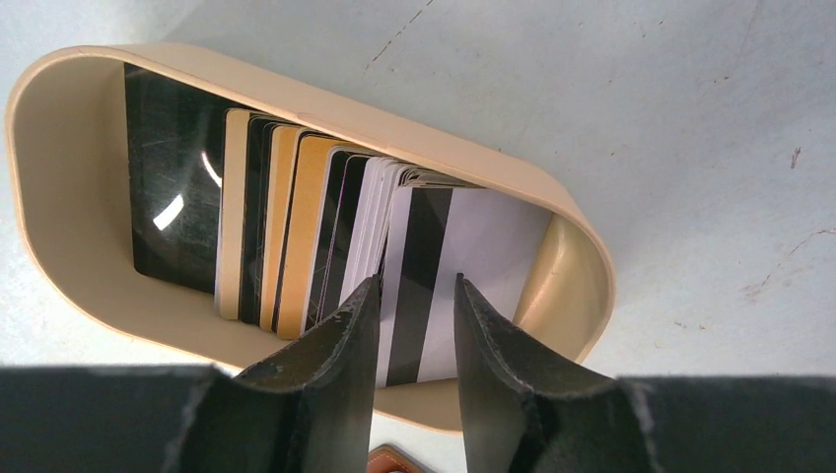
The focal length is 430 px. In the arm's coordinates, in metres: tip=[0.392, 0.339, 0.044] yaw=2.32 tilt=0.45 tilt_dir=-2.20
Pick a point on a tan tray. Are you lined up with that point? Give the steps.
Tan tray: pixel (65, 110)
Spot straight below the gripper: (417, 284)
Gap right in the image ≈ -0.110 m
Gap up in the image ≈ 0.058 m
Image right, in the arm's axes = (cos(yaw), sin(yaw)) = (cos(2.32), sin(2.32)) = (-0.681, 0.732)
Image up, in the arm's axes = (-sin(yaw), cos(yaw)) = (-0.732, -0.681)
Move = gap right × image right + gap up × image up = -0.110 × (-0.681, 0.732) + 0.058 × (-0.732, -0.681) = (0.032, -0.120) m
Target = tip + move = (0.392, 0.339) + (0.032, -0.120) = (0.424, 0.219) m
Length of the move = √(0.032² + (-0.120)²) = 0.124 m
Lined up (within 0.02 m)? 0.124 ≥ 0.02, so no
